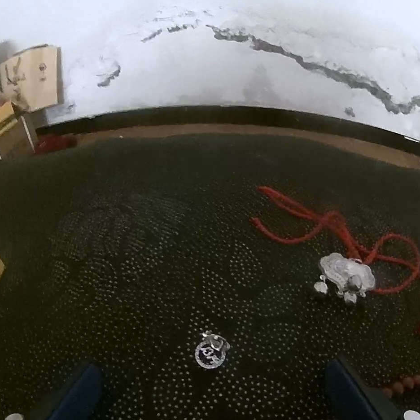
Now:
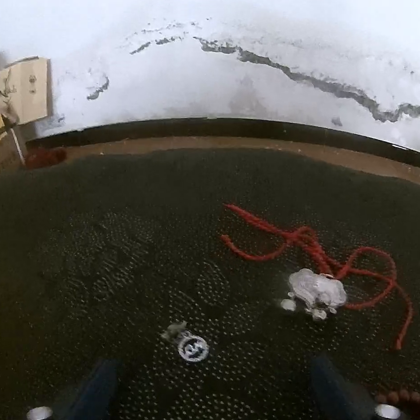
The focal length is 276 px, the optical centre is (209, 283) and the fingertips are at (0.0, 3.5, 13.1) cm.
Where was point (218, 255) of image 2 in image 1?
[249, 237]
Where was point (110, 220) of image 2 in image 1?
[135, 202]
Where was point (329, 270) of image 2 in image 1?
[358, 255]
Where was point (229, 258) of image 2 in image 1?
[260, 241]
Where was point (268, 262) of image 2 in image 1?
[299, 245]
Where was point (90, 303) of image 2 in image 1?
[119, 284]
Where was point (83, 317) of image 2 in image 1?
[112, 299]
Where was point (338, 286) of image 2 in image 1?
[367, 271]
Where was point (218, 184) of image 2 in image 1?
[243, 168]
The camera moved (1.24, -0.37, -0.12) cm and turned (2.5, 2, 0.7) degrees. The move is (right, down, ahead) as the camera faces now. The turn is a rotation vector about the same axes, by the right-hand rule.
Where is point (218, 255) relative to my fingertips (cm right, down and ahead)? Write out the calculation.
Match in image 1: (249, 237)
Lens distortion: small
With the camera's turn undone = (249, 237) rotated by (-2.5, -2, -0.7) degrees = (239, 249)
Disparity in x = 239 − 218 = 21 px
Pixels from centre = 239 − 209 = 30 px
Depth = (focal length × move right − pixels from centre × move ahead) / disparity = (276 × 1.24 − 30 × (-0.12)) / 21 = (342.24 − (-3.6)) / 21 = 345.84 / 21 = 16.5 cm
Right of the camera = (x − centre x) × depth / focal length = (218 − 209) × 16.5 / 276 = 0.5 cm
Down from the camera = (y − centre y) × depth / focal length = (255 − 283) × 16.5 / 276 = -1.7 cm
Offset = (right, down, depth) − fingertips = (0.5, -1.7, 16.5) − (0.0, 3.5, 13.1) = (0.5, -5.2, 3.4) cm
Between the fingers? no
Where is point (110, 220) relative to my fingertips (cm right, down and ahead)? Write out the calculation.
Match in image 1: (135, 202)
Lens distortion: too large to triangulate
Depth by eye ≈ 18.3 cm
Right of the camera ≈ -7.0 cm
Down from the camera ≈ -4.4 cm
Offset = (right, down, depth) − fingertips = (-7.0, -4.4, 18.3) − (0.0, 3.5, 13.1) = (-7.0, -7.9, 5.2) cm
Between the fingers? no
